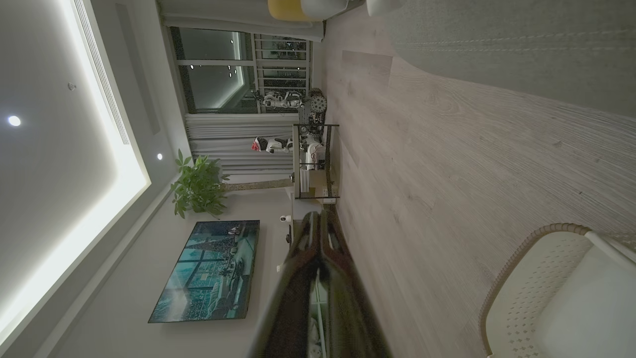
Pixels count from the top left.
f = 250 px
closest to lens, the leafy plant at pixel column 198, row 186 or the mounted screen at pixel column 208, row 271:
the mounted screen
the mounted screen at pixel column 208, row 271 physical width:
74.9 centimeters
